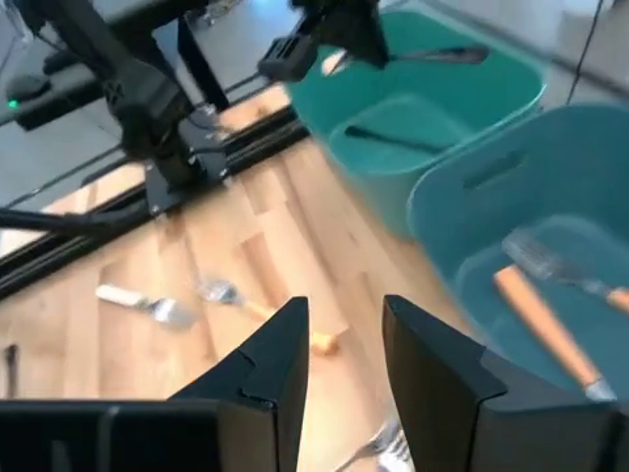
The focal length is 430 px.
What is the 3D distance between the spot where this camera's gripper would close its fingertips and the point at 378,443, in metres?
0.271

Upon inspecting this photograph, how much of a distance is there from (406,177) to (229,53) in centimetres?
292.6

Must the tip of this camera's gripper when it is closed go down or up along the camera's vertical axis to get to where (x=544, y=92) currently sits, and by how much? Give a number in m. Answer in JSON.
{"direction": "up", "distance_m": 0.137}

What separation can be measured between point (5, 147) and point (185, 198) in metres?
3.415

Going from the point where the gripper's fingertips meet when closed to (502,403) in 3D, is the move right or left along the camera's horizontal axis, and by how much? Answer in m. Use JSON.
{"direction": "right", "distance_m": 0.017}

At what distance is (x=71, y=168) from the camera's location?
2.608 metres

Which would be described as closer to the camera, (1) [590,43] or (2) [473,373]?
(2) [473,373]

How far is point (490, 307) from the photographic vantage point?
1.224 ft

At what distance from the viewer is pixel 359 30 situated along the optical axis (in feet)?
1.231

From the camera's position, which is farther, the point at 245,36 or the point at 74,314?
the point at 245,36

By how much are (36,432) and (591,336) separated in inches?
15.32

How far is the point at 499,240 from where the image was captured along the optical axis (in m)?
0.400

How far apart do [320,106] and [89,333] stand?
40.7cm

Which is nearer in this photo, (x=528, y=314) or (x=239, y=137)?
(x=528, y=314)

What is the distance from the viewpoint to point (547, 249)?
387mm

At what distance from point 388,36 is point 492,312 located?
0.367m

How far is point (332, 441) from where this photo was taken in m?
0.347

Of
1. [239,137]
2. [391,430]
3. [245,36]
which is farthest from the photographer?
[245,36]

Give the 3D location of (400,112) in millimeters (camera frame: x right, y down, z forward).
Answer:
(116, -168, 578)

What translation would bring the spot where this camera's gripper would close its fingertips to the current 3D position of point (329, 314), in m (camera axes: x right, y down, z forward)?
(0.006, 0.059, 0.315)

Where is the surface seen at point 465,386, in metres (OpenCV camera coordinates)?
(0.023, 0.022, 0.063)

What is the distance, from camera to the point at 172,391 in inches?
16.73

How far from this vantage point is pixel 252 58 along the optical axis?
9.064 ft

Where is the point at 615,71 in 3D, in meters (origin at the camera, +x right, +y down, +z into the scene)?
(1.199, -0.656, 1.699)

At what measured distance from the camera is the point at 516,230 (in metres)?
0.400

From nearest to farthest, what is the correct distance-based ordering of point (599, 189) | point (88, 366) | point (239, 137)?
point (599, 189)
point (88, 366)
point (239, 137)

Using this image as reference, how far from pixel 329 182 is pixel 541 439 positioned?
1.660ft
